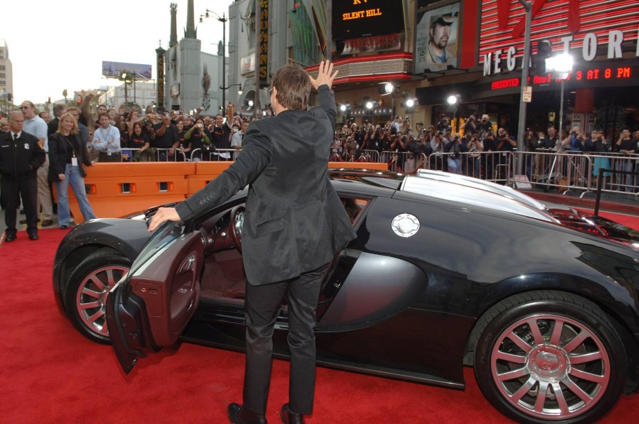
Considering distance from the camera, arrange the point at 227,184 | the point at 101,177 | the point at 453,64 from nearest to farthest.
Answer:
the point at 227,184
the point at 101,177
the point at 453,64

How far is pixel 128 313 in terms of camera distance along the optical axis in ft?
8.75

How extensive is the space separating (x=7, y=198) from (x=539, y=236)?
7140 millimetres

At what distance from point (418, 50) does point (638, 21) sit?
13.2 meters

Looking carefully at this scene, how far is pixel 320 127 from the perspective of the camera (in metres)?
2.50

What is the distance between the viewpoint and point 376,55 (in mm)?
31484

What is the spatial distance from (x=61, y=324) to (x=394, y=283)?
2995 mm

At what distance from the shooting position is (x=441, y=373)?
121 inches

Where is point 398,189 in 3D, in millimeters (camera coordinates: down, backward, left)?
(-144, -3408, -509)

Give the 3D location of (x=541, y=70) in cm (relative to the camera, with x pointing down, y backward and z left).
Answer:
(-385, -1449, -604)

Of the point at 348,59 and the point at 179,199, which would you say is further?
the point at 348,59

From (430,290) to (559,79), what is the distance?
18825 millimetres

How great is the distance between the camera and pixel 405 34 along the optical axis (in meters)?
31.3

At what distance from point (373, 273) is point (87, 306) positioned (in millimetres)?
2271

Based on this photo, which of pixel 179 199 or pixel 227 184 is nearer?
pixel 227 184

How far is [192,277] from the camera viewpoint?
9.89ft

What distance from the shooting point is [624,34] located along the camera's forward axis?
18297 mm

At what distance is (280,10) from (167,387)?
5016 centimetres

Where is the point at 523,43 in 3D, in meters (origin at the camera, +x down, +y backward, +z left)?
(-7.11, -22.50, -8.61)

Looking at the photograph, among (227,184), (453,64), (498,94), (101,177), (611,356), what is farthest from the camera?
(453,64)

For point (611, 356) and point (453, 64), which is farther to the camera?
point (453, 64)

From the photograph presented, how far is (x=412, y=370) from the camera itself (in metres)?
3.11

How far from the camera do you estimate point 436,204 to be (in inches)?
126
